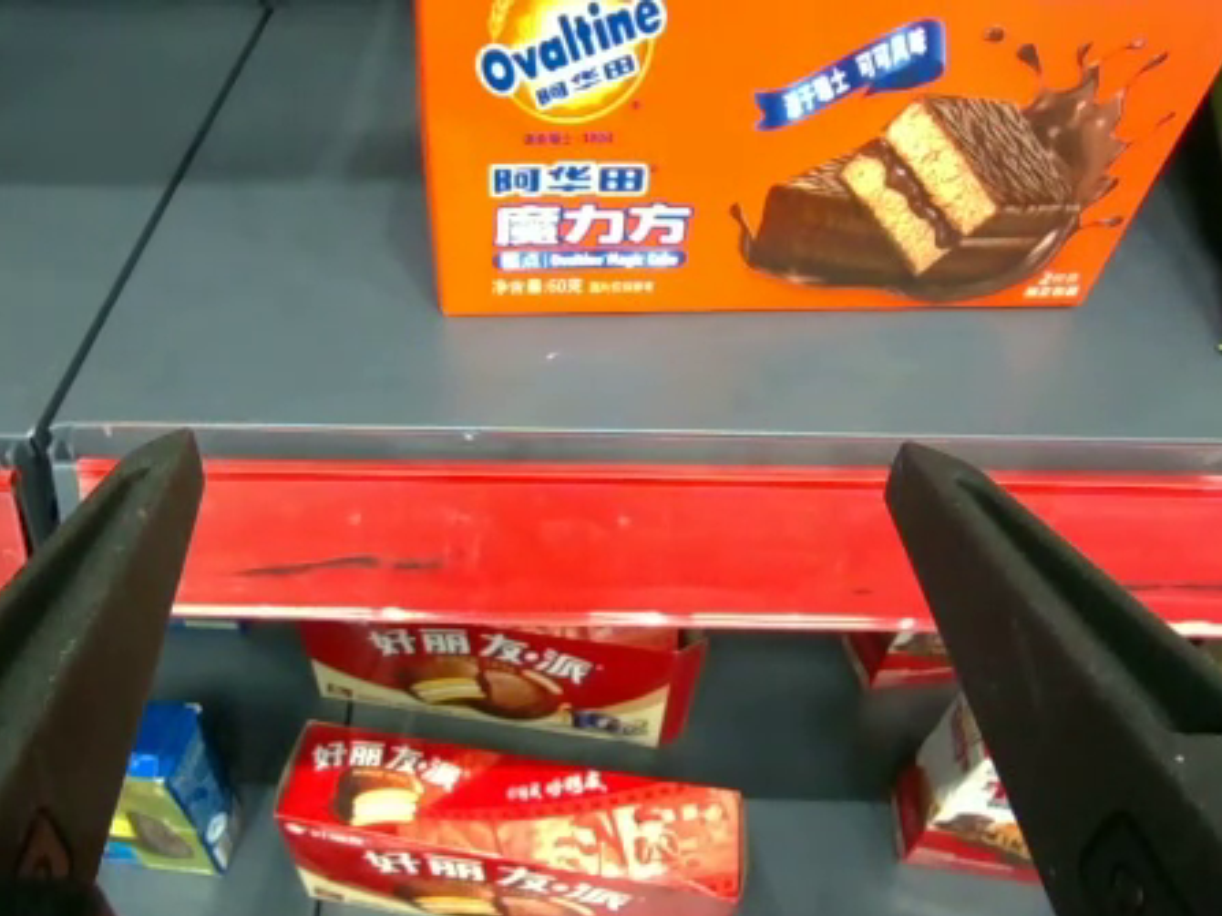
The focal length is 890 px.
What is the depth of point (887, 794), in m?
0.58
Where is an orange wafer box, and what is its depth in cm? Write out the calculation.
Location: (794, 151)
Edge pixels: (425, 158), (1165, 158)
Size in the image = 1165 - 425 = 740 px
True size ≈ 17.6 cm
Distance from the camera = focal length · true size / size in the image = 890 · 17.6 / 740 = 21.2 cm
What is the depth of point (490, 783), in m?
0.48
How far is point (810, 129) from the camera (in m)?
0.21
